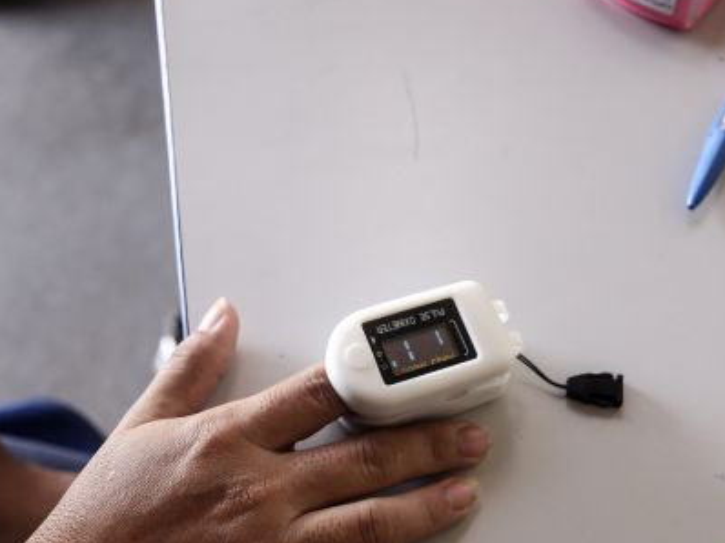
the white pulse oximeter near (421, 356) maximum length (inches)	2.7
